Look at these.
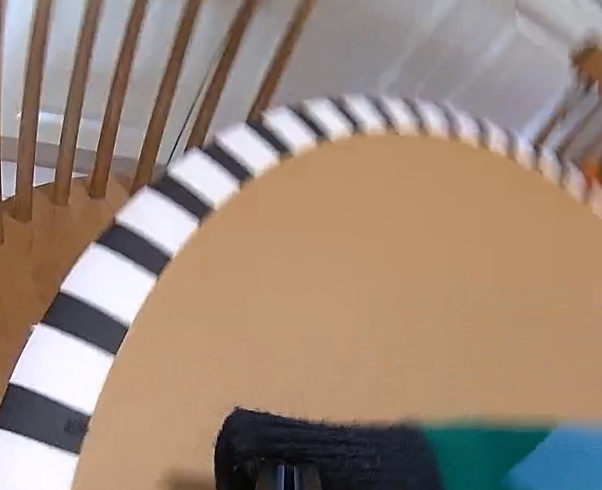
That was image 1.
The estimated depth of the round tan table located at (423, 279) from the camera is 35.6 cm.
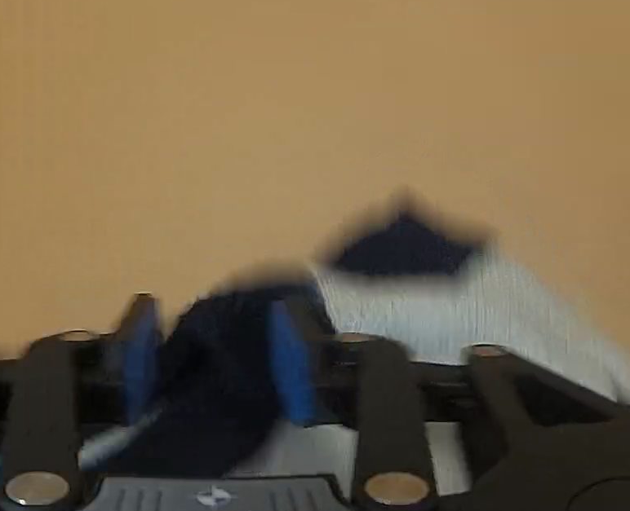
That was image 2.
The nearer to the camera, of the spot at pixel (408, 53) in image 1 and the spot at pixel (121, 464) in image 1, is the spot at pixel (121, 464) in image 1.
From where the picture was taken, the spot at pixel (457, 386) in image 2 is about 9.1 cm away.
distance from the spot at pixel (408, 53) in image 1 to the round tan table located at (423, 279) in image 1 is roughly 89.9 cm
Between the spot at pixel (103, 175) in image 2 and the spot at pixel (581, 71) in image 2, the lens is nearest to the spot at pixel (581, 71) in image 2.
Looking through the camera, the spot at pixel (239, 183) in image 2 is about 25.4 cm away.
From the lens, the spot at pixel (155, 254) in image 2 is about 25.6 cm away.
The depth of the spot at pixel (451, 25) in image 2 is 24.5 cm.
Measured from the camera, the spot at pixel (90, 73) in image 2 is 29.8 cm away.
